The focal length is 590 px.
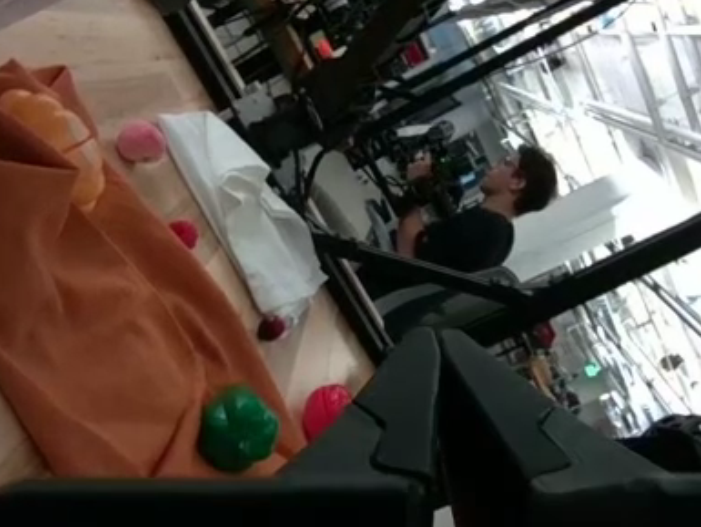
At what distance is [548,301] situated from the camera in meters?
0.84

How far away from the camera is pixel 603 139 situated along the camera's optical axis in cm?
450.0

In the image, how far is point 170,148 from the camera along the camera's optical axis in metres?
0.56

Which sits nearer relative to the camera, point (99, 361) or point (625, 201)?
point (99, 361)

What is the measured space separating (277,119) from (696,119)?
13.439 feet

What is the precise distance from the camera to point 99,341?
12.73 inches

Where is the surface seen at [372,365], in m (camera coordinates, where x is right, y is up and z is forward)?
(0.034, -0.153, 0.889)

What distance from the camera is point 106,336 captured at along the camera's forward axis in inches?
12.97

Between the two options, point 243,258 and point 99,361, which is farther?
point 243,258

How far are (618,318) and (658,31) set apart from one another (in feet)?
6.81

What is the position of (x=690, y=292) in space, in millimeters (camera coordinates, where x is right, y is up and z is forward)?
(2523, -216, 4187)

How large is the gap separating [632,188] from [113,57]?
13.538 ft

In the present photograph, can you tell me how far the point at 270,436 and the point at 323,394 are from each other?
18.2 cm

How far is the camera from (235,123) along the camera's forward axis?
77.5 centimetres

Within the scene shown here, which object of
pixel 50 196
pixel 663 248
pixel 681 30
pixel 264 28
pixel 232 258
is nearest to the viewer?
pixel 50 196

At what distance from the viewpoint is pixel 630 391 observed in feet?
14.10

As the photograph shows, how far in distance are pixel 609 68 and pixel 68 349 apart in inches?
189.18

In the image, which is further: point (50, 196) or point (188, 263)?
point (188, 263)

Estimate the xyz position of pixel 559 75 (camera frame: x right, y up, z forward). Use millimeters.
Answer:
(1687, 1511, 4614)

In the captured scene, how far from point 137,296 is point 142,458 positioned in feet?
0.34

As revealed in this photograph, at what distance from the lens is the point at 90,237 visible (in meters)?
0.35

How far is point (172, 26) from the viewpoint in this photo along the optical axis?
74.4cm

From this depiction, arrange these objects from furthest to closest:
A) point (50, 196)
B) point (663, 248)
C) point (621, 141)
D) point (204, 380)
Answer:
point (621, 141) → point (663, 248) → point (204, 380) → point (50, 196)
